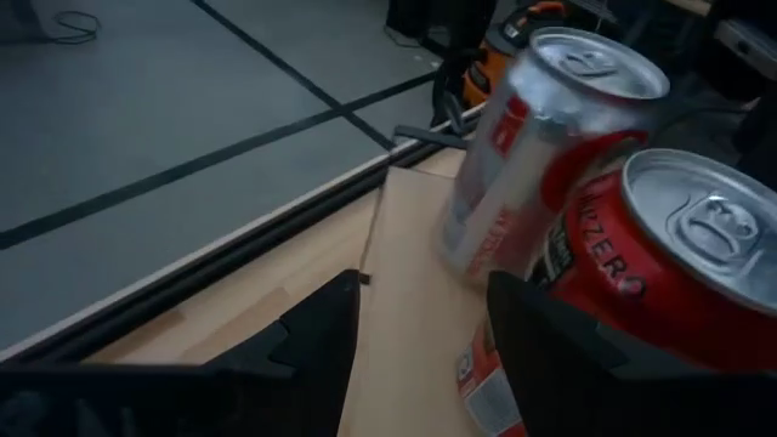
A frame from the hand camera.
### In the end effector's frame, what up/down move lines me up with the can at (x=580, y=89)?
Go 5.2 cm up.

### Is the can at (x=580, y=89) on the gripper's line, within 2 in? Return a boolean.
False

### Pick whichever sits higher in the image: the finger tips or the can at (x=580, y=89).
The can at (x=580, y=89) is higher in the image.

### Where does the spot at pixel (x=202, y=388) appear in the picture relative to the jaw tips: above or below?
In the picture, the spot at pixel (x=202, y=388) is below the jaw tips.

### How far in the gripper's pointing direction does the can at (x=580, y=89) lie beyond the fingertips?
Around 4.8 cm to go.

